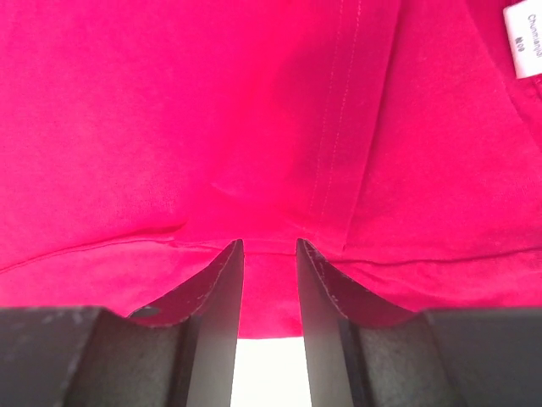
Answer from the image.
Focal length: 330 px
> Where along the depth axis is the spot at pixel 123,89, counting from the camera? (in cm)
about 19.2 cm
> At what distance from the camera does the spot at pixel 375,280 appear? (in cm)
about 18.3 cm
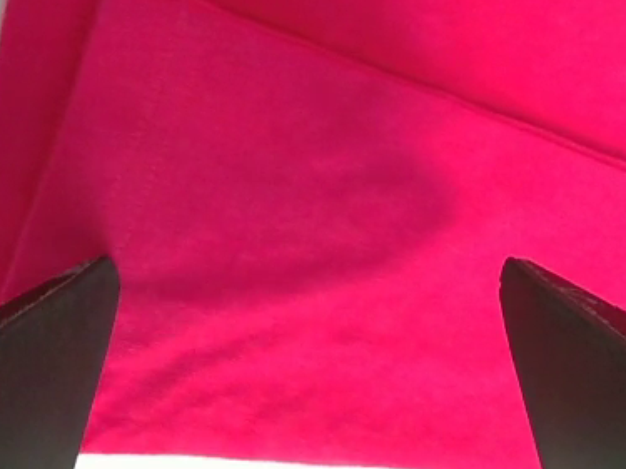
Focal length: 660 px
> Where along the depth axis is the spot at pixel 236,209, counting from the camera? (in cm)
about 15.4 cm
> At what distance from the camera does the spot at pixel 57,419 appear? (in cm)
about 11.8 cm
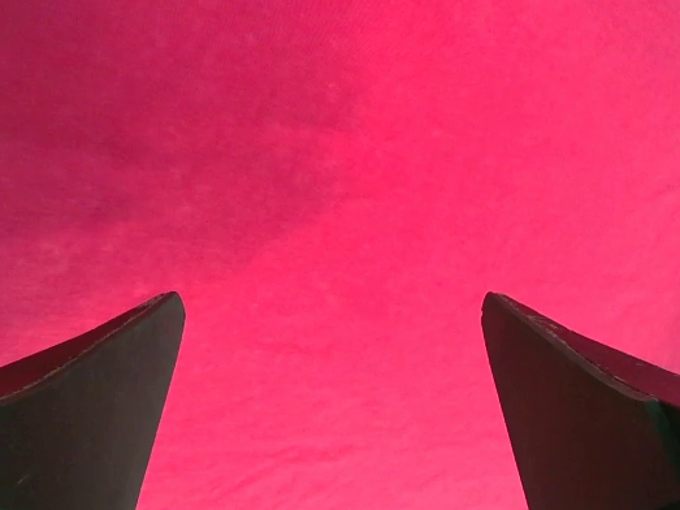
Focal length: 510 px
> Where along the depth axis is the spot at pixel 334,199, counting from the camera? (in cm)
about 20.2 cm
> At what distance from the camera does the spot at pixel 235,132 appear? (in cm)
about 17.3 cm
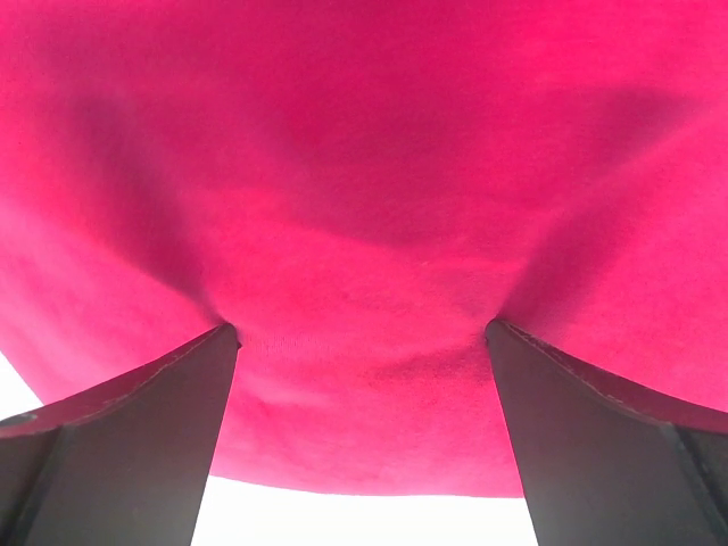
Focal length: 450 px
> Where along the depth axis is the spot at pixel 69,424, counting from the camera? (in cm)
about 6.8 cm
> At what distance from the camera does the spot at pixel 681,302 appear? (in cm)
about 12.7 cm
